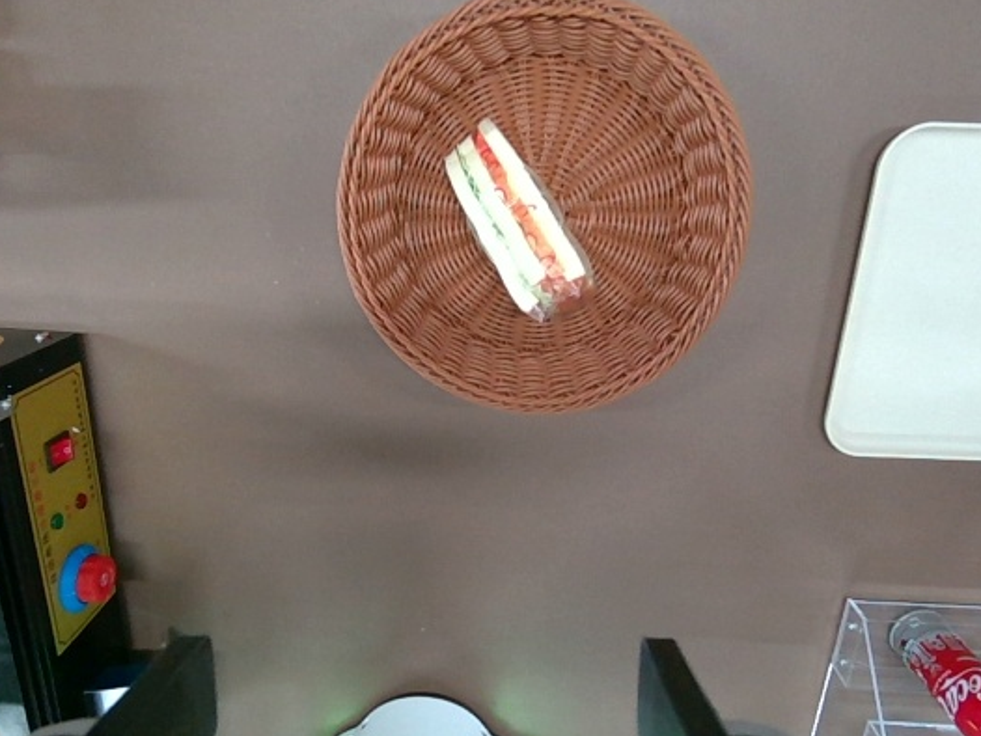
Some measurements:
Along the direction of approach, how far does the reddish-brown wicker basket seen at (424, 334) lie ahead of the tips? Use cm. 41.7 centimeters along the approach axis.
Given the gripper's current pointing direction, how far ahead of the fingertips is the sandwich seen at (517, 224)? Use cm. 33.8 centimeters or so.
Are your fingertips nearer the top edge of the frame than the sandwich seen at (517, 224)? No.
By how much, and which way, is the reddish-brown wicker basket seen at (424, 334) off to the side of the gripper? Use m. 0.034 meters left, roughly.
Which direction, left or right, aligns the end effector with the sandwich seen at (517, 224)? Right.
